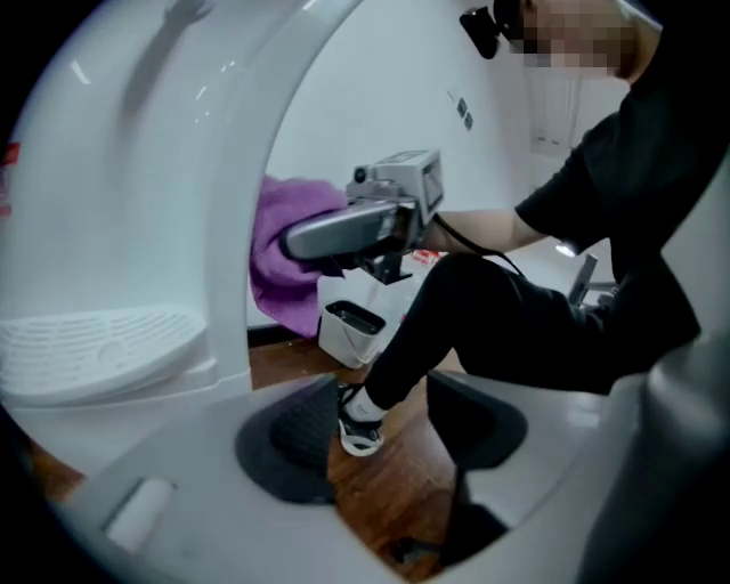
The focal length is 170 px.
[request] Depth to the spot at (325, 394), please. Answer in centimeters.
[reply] Roughly 9.4 centimeters
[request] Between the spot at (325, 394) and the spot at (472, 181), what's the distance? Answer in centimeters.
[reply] Roughly 148.9 centimeters
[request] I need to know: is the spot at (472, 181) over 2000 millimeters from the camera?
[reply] No
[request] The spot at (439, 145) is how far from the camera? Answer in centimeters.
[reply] Roughly 68.5 centimeters
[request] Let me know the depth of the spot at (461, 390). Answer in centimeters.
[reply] Roughly 7.8 centimeters
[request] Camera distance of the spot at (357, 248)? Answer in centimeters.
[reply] Roughly 14.1 centimeters
